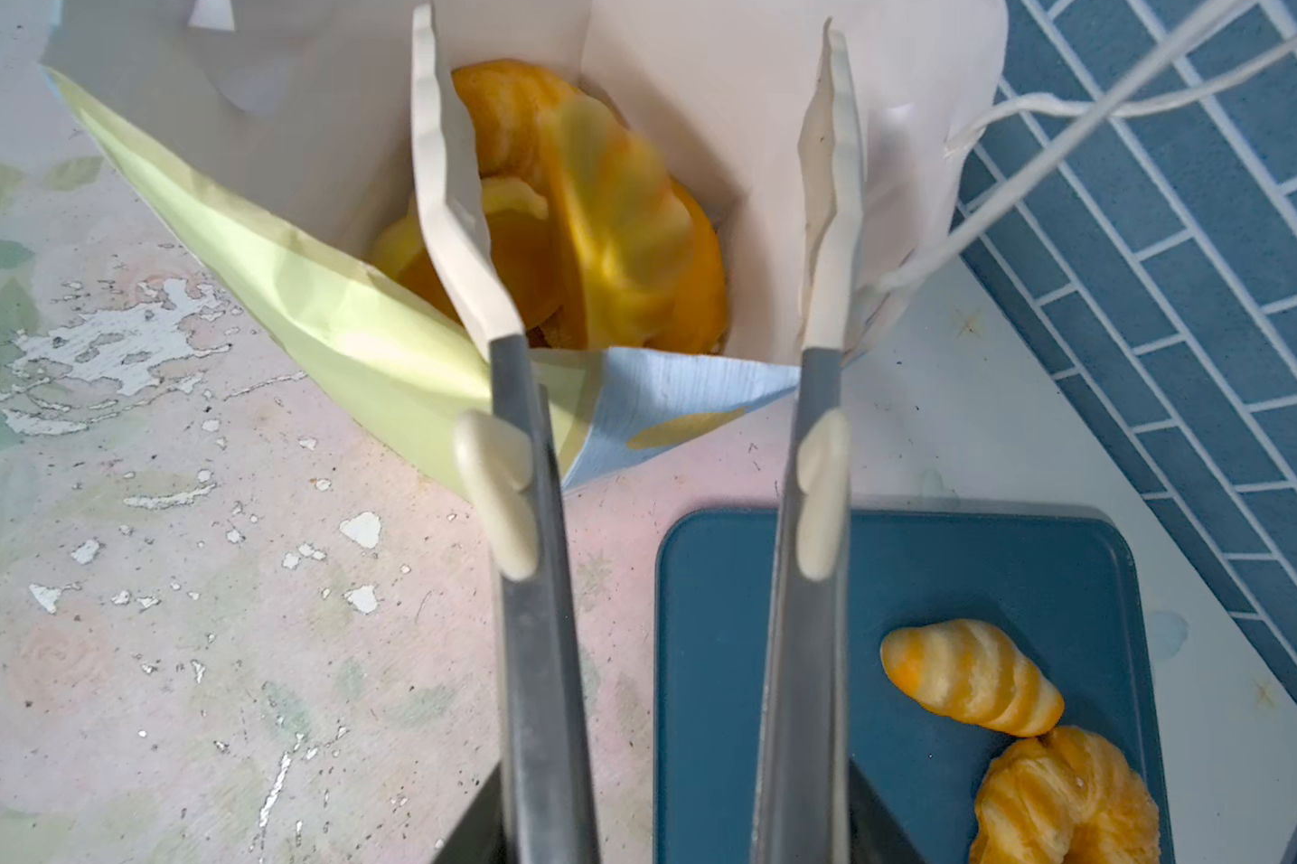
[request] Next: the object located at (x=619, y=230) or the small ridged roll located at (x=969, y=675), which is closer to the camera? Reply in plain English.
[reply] The object located at (x=619, y=230) is closer.
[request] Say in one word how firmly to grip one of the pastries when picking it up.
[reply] Gently
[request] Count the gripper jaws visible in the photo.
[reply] There are two gripper jaws.
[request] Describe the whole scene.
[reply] A gripper with cream-tipped jaws reaches over an open paper bag holding golden, bread-like items. Beside it, a dark blue tray with more pastries sits on a worn, floral-patterned surface. A wall of blue tiles with pale grout lines runs along the right side.
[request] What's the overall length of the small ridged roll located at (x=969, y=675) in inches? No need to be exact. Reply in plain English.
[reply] Roughly 5 in.
